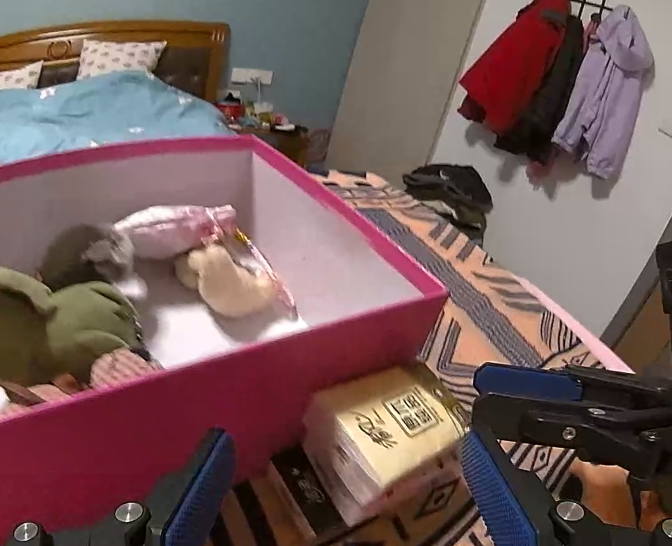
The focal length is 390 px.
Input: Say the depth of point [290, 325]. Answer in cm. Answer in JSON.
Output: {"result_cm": 28.5}
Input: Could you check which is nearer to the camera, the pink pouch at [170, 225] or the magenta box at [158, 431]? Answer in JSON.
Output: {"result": "magenta box"}
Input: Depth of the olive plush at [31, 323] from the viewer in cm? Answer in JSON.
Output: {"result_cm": 14.4}
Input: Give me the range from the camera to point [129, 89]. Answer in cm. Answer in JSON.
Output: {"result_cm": 130.5}
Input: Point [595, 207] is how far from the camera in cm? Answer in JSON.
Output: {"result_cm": 118.2}
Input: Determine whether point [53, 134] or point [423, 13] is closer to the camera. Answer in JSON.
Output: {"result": "point [53, 134]"}
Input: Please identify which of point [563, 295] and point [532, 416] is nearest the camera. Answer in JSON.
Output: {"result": "point [532, 416]"}
